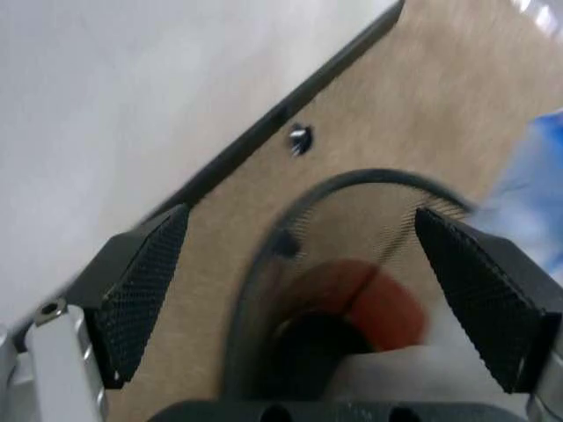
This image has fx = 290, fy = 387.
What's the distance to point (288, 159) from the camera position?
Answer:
53.9 centimeters
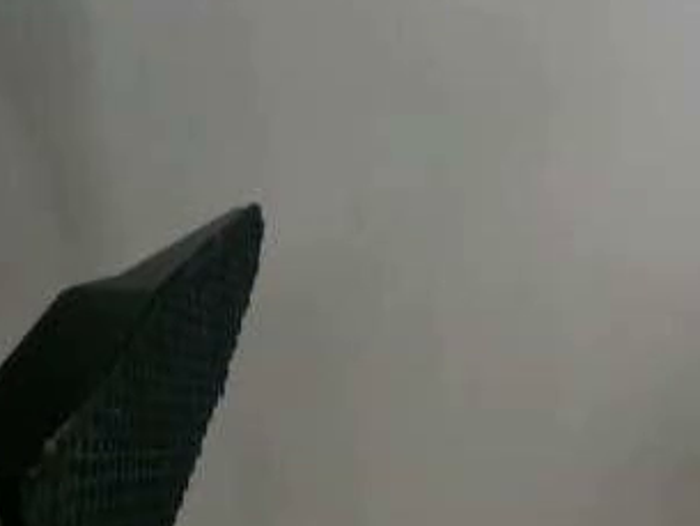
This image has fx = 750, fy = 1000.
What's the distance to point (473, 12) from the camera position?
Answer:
48.7 centimeters
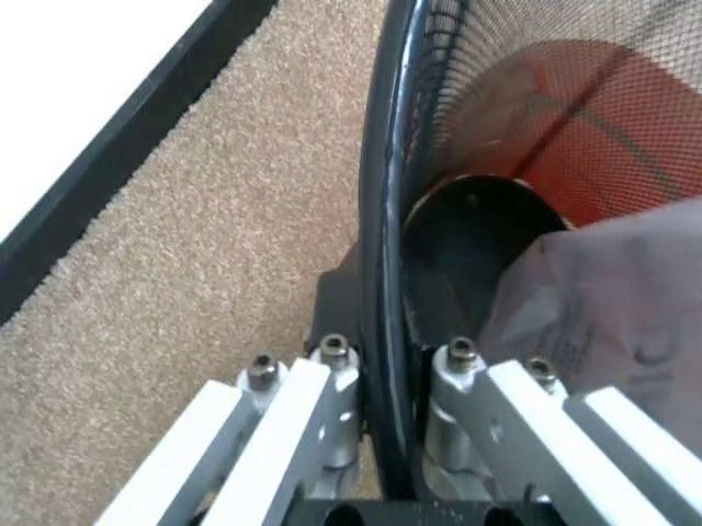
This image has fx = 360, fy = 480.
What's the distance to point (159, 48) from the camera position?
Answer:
28.6 centimeters
